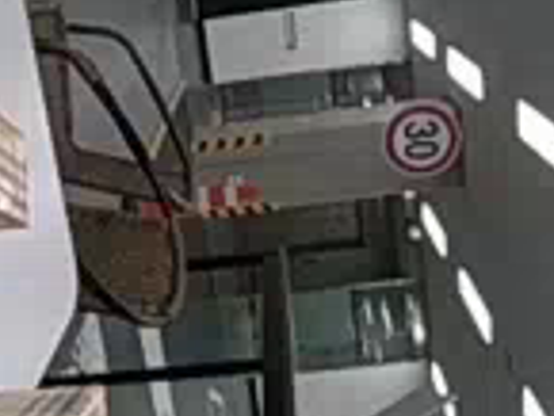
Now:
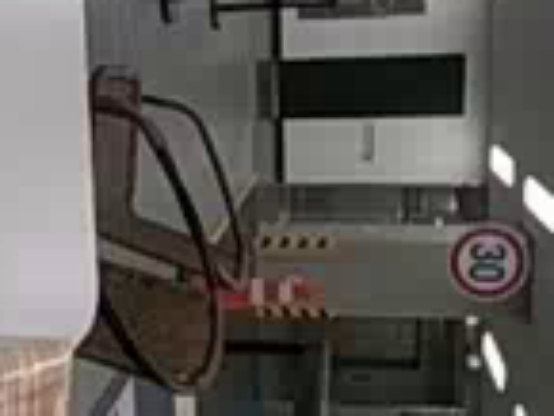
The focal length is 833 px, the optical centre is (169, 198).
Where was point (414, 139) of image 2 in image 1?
[335, 23]
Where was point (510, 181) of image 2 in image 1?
[432, 54]
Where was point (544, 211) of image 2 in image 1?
[469, 81]
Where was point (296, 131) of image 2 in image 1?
[217, 30]
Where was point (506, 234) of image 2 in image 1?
[436, 110]
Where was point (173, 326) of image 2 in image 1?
[135, 260]
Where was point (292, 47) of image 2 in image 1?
out of view
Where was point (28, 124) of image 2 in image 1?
out of view
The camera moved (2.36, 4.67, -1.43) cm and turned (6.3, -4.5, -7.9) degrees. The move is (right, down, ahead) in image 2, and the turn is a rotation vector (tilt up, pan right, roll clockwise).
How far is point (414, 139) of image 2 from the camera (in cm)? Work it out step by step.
Match in image 1: (335, 23)
Lens distortion: small
Without the rotation = (335, 23) rotated by (-6.3, 4.5, 7.9) degrees = (417, 143)
Parallax in y = 143 - 139 = 4 px, too small to triangulate
Estimated depth ≈ 966.0 cm
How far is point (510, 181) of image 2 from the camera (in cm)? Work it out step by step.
Match in image 1: (432, 54)
Lens distortion: small
Without the rotation = (432, 54) rotated by (-6.3, 4.5, 7.9) degrees = (514, 186)
Parallax in y = 186 - 181 = 5 px, too small to triangulate
Estimated depth ≈ 847.8 cm
